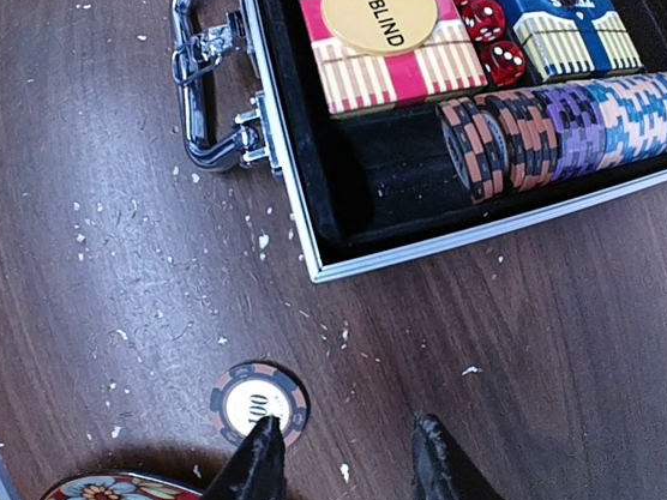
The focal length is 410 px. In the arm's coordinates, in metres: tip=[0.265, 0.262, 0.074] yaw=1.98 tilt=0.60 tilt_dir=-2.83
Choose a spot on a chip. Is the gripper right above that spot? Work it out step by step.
Chip: at (253, 392)
Going straight down, the gripper lands at: (339, 381)
Offset right in the image ≈ -0.035 m
Offset up in the image ≈ -0.005 m
Image right, in the arm's axes = (cos(yaw), sin(yaw)) = (cos(1.98), sin(1.98)) = (-0.398, 0.917)
Image up, in the arm's axes = (-sin(yaw), cos(yaw)) = (-0.917, -0.398)
Move = offset right × image right + offset up × image up = -0.035 × (-0.398, 0.917) + (-0.005) × (-0.917, -0.398) = (0.019, -0.030) m
New position = tip + move = (0.265, 0.262) + (0.019, -0.030) = (0.284, 0.232) m
Distance to move = √(0.019² + (-0.030)²) = 0.036 m
Lined up (within 0.02 m)? 0.036 ≥ 0.02, so no
